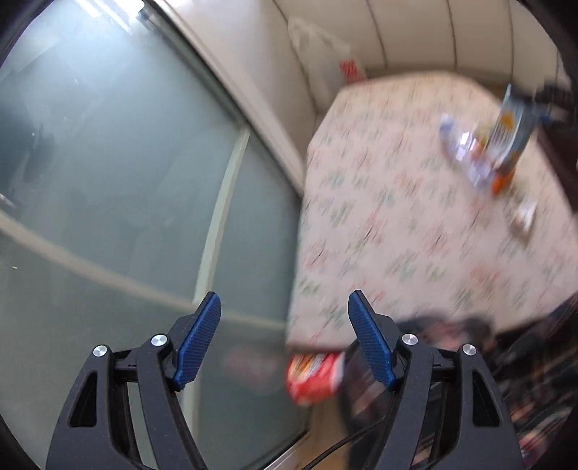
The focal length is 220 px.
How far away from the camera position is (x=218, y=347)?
0.222 meters

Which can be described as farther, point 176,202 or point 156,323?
point 176,202

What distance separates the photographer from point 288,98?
678mm

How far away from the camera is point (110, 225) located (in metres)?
0.136

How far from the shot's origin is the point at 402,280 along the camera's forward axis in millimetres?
293

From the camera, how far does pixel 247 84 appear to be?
27.5 cm

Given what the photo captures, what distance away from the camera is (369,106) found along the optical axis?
1.566ft

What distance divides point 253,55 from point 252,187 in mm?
506

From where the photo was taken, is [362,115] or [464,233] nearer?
[464,233]

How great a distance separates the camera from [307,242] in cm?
38.6

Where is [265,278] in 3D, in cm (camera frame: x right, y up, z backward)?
(-2.9, -5.7, -32.7)

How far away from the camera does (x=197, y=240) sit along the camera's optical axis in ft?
0.715

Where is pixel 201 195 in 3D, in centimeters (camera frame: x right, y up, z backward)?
(-9.1, 4.8, -22.7)

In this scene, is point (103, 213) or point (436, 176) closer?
point (103, 213)

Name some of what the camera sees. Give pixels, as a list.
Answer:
- red pack [314,376]
- glass door [108,163]

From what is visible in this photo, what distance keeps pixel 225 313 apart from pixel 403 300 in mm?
243

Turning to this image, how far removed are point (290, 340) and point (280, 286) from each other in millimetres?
92

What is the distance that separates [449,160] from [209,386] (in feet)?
1.749
